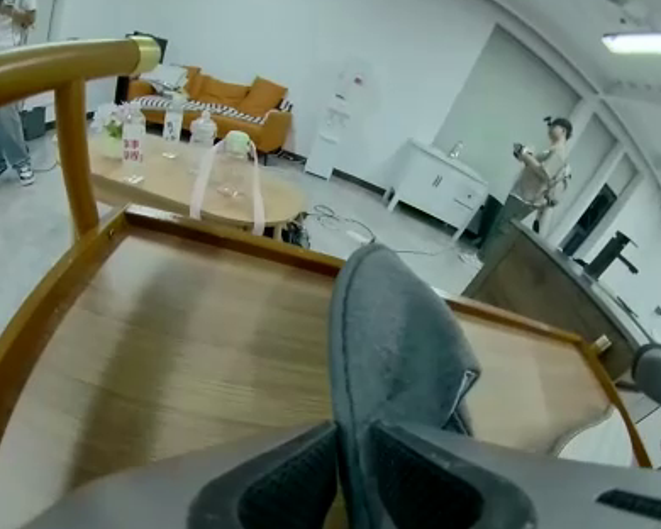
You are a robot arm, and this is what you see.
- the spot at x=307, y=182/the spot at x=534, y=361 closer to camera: the spot at x=534, y=361
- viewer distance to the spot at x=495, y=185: 3.0 meters
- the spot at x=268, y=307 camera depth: 0.2 meters
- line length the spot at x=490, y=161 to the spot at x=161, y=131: 3.8 meters
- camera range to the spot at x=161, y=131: 2.3 meters
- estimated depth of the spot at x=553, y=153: 1.7 meters
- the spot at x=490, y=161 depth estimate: 2.8 meters
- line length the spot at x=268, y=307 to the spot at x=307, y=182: 2.5 meters
